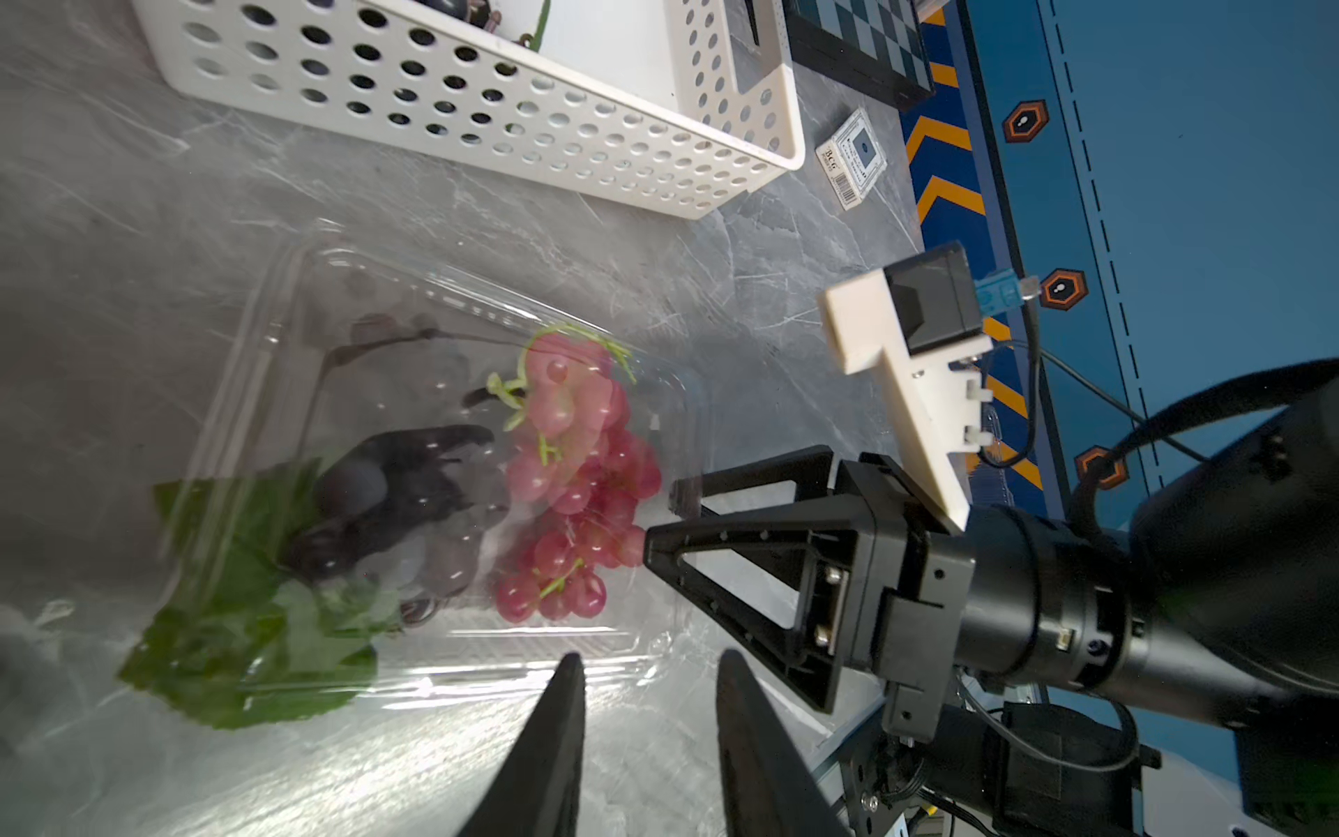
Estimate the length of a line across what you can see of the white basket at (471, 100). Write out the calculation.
Physical span ≈ 26.5 cm
Edge pixels: (245, 109), (798, 109)
Span in pixels = 798 − 245 = 553 px
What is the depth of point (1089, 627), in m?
0.153
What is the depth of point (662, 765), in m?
0.253
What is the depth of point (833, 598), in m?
0.157
